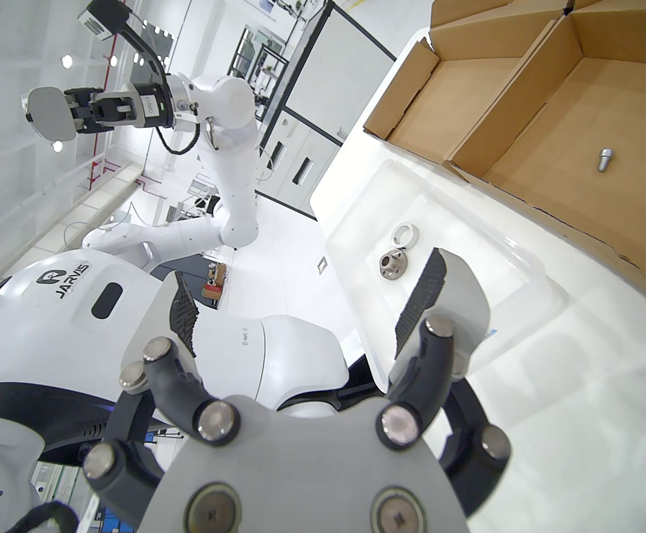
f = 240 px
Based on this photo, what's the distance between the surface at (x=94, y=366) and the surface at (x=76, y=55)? They're about 618.2 cm apart.
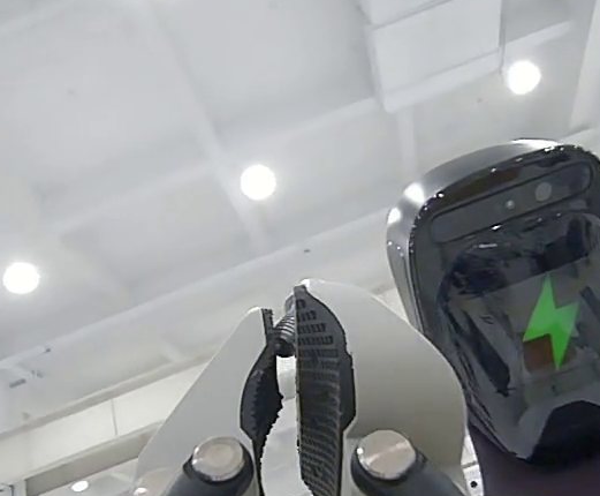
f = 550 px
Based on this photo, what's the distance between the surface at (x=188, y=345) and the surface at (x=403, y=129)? They're about 293.3 cm apart.
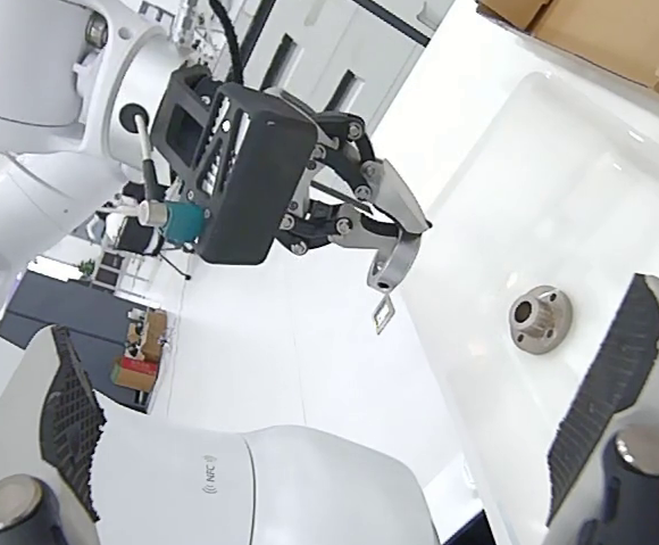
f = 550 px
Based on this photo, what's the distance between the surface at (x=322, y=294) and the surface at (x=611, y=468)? They're about 274.8 cm apart.
